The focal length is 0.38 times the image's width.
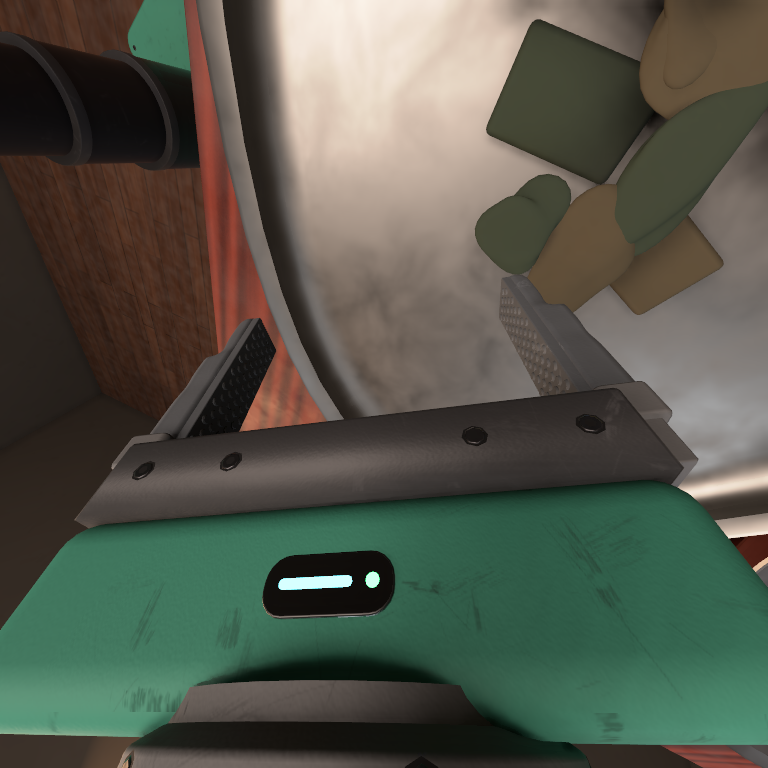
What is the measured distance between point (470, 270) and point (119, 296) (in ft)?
6.43

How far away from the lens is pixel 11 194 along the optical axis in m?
1.41

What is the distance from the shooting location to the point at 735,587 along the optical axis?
37mm

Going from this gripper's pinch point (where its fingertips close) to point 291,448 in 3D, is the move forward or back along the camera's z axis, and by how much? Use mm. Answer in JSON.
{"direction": "back", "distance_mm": 83}

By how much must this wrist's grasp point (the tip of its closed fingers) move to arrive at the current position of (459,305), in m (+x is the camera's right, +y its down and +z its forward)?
(0.066, -0.034, 0.116)

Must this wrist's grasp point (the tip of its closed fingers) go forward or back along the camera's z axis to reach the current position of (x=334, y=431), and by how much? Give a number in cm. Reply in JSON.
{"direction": "back", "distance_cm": 8.2}

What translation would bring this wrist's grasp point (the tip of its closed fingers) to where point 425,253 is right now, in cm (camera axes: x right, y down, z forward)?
(3.5, -7.2, 10.1)

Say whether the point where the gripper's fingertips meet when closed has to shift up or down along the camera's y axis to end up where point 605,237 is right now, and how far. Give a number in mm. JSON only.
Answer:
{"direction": "up", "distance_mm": 49}

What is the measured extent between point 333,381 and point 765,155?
333 mm

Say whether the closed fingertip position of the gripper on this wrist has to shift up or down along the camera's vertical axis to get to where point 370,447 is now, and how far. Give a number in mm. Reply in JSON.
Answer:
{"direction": "down", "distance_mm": 44}

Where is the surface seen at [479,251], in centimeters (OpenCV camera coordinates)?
(7.2, -10.0, 23.7)

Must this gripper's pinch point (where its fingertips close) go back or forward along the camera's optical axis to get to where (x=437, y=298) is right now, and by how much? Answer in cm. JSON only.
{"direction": "forward", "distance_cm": 11.9}

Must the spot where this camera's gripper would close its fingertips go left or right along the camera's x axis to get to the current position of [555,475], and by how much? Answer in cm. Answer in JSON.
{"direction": "right", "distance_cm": 3.0}

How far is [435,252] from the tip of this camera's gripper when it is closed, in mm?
129

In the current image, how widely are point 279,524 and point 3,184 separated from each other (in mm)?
2300

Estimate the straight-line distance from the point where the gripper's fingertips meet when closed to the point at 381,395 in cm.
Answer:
20.6

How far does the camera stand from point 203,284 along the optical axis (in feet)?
4.43

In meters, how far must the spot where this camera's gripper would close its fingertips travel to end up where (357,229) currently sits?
0.14

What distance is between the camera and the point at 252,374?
0.14 metres

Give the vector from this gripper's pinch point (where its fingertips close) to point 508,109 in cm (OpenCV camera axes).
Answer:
(7.5, -12.8, 3.4)
